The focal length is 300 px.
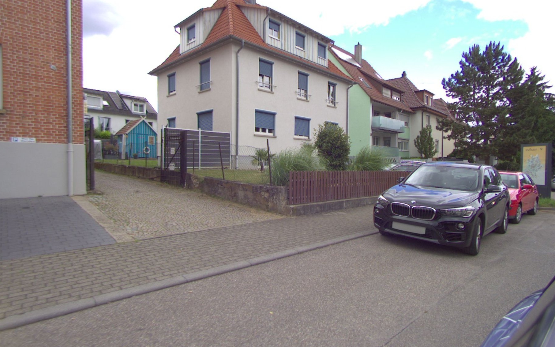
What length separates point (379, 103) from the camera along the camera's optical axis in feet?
105

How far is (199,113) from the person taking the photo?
59.1 ft

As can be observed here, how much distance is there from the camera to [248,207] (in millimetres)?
8616

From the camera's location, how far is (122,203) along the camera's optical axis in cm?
824

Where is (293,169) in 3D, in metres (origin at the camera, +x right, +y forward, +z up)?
(0.45, 9.02, 0.10)

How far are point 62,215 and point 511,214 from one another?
33.9 ft

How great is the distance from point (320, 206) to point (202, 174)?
453cm

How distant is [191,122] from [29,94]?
10630 mm

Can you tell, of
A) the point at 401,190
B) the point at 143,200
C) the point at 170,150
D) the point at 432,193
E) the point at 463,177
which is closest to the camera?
the point at 432,193

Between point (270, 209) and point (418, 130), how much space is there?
33310 mm

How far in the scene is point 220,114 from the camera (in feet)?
53.8

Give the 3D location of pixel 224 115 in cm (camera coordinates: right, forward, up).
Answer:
(-286, 1617, 299)

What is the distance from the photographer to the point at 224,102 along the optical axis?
16.1 metres

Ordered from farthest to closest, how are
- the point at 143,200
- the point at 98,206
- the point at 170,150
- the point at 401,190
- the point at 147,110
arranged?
the point at 147,110 > the point at 170,150 > the point at 143,200 > the point at 98,206 > the point at 401,190

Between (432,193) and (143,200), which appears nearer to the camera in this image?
(432,193)

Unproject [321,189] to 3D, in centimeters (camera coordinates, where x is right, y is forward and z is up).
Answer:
(127, 886, -44)

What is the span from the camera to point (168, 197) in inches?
374

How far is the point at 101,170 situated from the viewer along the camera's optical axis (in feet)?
57.6

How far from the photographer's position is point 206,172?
38.7ft

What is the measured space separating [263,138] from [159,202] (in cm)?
949

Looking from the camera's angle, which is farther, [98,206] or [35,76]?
[35,76]

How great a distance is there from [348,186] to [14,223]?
8.47 m

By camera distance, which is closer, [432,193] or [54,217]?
[432,193]
